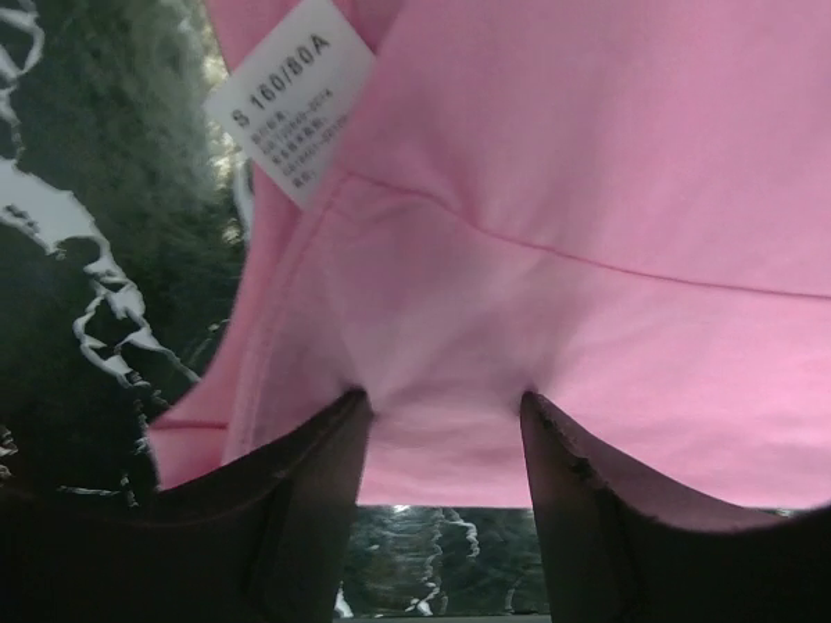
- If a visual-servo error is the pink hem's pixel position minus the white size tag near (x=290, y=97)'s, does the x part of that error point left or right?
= right
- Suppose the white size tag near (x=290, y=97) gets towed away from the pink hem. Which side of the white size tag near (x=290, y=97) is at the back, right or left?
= right
